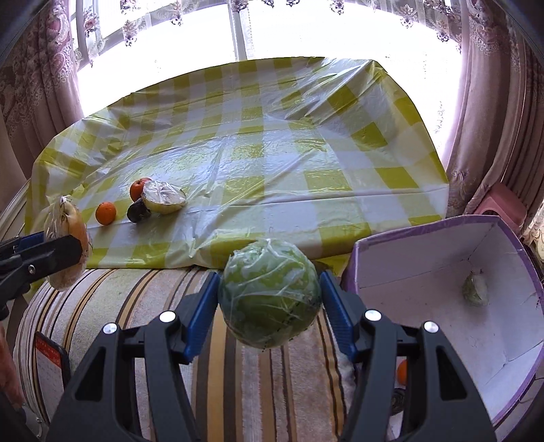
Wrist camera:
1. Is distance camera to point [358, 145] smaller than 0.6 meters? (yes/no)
Yes.
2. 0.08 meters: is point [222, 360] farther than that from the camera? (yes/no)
Yes.
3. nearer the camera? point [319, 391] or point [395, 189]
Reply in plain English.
When point [319, 391] and point [395, 189] are compared by distance to the camera, the closer is point [319, 391].
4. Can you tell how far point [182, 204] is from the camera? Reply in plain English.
In this image, the depth of point [182, 204] is roughly 0.256 meters.
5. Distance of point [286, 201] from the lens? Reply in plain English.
Point [286, 201] appears at a camera distance of 0.253 meters.
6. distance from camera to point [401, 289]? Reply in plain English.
From the viewpoint of this photo, point [401, 289] is 0.259 meters away.
